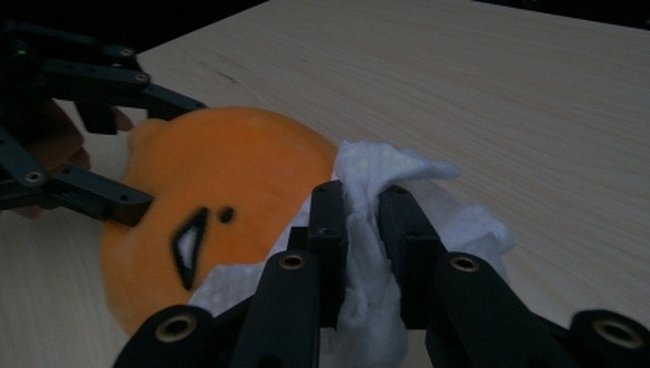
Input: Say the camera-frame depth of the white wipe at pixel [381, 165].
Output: 105 millimeters.
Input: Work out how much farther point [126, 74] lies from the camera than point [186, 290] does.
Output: 78 millimeters.
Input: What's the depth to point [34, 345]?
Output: 189 millimeters.
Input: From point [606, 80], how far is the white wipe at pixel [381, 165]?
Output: 313 millimeters.
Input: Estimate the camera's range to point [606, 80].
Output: 295 millimeters.
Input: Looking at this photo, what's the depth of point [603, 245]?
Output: 187 millimeters.
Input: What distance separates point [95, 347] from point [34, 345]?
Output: 39 millimeters.
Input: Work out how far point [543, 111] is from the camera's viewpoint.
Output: 276 millimeters.
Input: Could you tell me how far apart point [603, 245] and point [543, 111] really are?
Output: 133 millimeters.
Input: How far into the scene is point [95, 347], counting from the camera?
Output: 183 millimeters.
